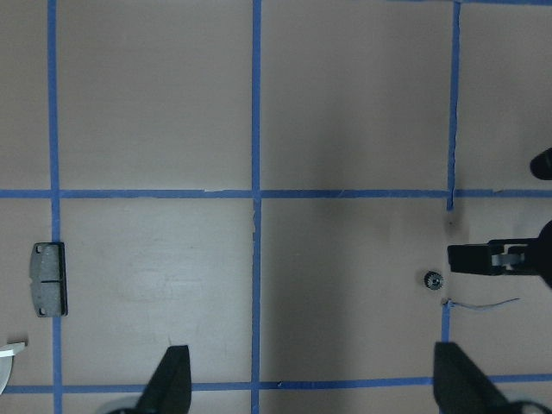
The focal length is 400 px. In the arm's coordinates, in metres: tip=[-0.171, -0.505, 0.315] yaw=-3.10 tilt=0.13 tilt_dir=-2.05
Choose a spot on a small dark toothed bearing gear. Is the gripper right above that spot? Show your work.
Small dark toothed bearing gear: pixel (434, 280)
Going straight down, the gripper lands at: (273, 254)
Offset right in the image ≈ 0.199 m
Offset up in the image ≈ -0.038 m
Image right, in the arm's axes = (cos(yaw), sin(yaw)) = (cos(-3.10), sin(-3.10)) = (-0.999, -0.042)
Image up, in the arm's axes = (-sin(yaw), cos(yaw)) = (0.042, -0.999)
Move = offset right × image right + offset up × image up = 0.199 × (-0.999, -0.042) + (-0.038) × (0.042, -0.999) = (-0.200, 0.030) m
Target = tip + move = (-0.171, -0.505) + (-0.200, 0.030) = (-0.371, -0.475) m
Length of the move = √((-0.200)² + 0.030²) = 0.202 m
Lined up (within 0.02 m)? 0.202 ≥ 0.02, so no
